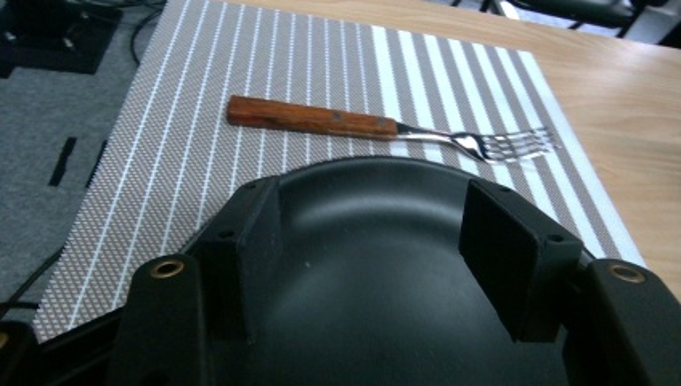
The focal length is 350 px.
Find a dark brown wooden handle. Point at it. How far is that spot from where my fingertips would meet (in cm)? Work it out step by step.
Where the fingertips would meet: pixel (370, 216), depth ≈ 11.4 cm
Dark brown wooden handle: pixel (251, 111), depth ≈ 19.4 cm
Ahead = object depth − fingertip depth = 19.4 − 11.4 = 8.0 cm
Right of the fingertips ≈ -5.9 cm
Down from the fingertips ≈ -5.3 cm
Total distance = √(ahead² + right² + down²) = √(8.0² + (-5.9)² + (-5.3)²) = 11.3 cm
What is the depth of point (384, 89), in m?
0.242
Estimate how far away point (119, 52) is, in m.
1.050
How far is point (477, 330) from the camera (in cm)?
15.5
